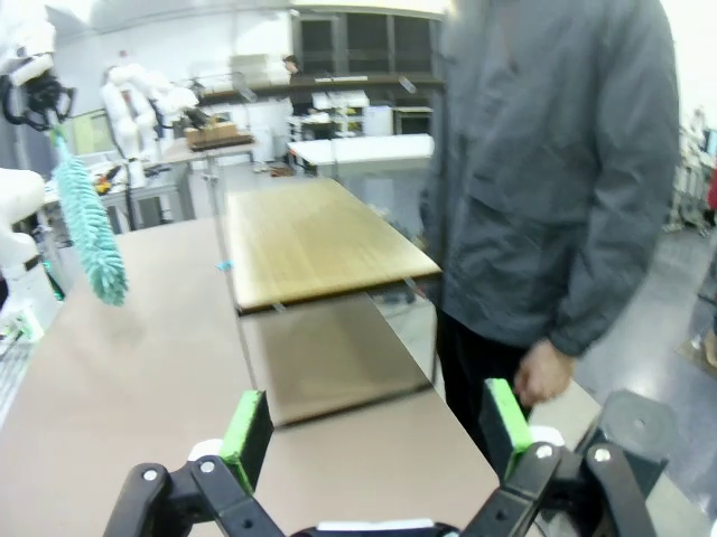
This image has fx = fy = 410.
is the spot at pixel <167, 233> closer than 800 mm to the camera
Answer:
no
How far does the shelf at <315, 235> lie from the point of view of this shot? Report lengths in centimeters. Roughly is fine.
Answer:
49 cm
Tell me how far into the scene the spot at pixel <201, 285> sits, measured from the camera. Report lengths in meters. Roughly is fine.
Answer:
0.73 m
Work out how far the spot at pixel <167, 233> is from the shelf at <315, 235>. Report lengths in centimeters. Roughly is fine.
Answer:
68 cm
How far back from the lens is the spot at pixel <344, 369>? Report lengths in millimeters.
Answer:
515 mm
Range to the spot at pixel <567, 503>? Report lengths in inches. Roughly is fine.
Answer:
3 in
